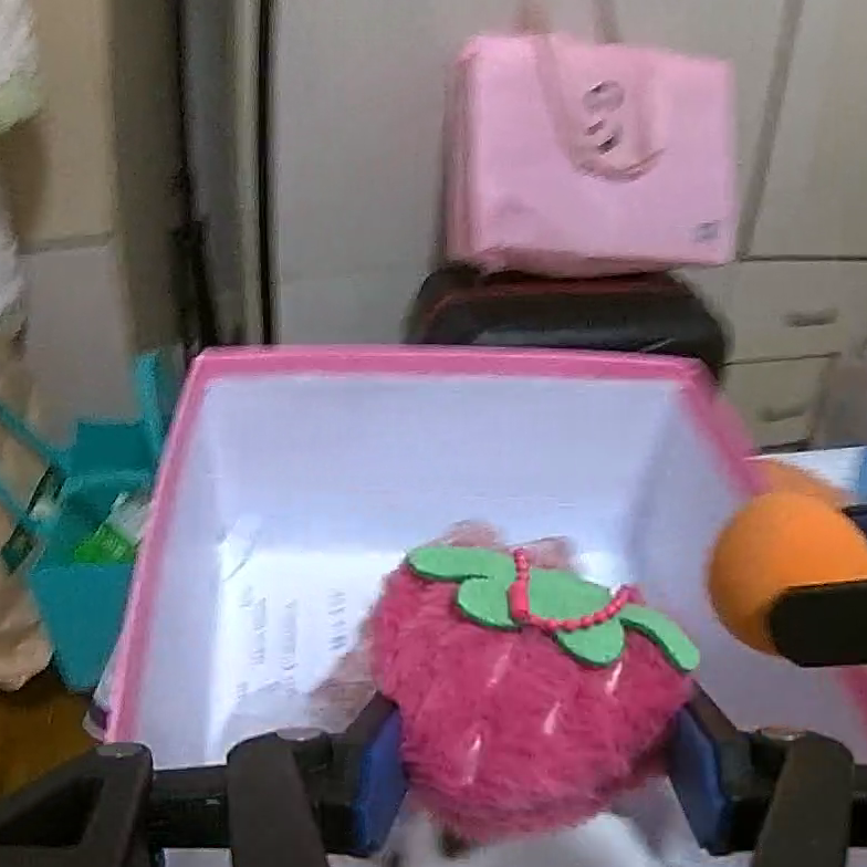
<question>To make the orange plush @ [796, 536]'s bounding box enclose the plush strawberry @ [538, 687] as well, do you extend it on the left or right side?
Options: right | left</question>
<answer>left</answer>
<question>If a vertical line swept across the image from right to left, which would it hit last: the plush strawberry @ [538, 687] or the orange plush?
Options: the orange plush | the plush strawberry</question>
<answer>the plush strawberry</answer>
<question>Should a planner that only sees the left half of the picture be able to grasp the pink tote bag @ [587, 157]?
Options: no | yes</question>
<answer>no</answer>
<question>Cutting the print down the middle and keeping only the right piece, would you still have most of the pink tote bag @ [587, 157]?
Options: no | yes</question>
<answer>yes</answer>
